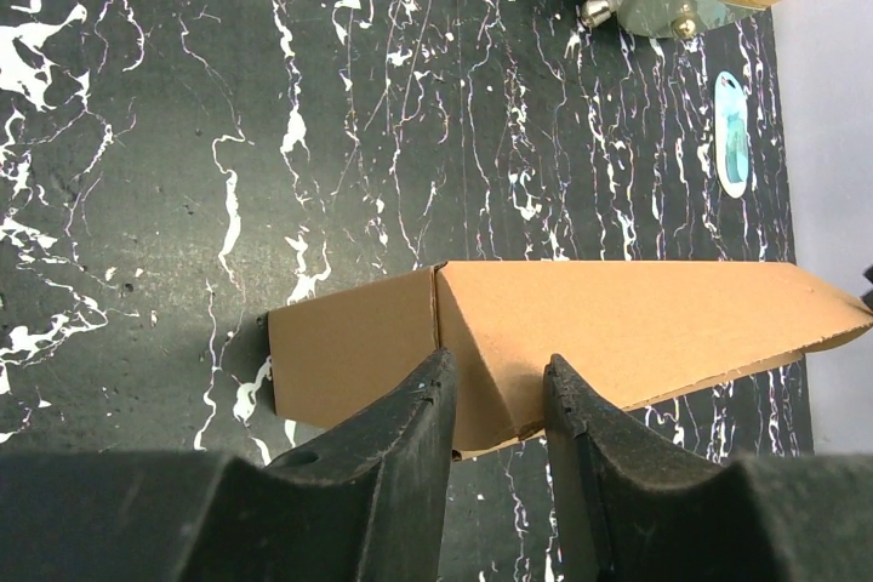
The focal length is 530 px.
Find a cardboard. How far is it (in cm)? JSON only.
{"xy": [666, 326], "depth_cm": 19.8}
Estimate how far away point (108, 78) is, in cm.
26.1
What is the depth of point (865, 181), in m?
0.734
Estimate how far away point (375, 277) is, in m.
0.344
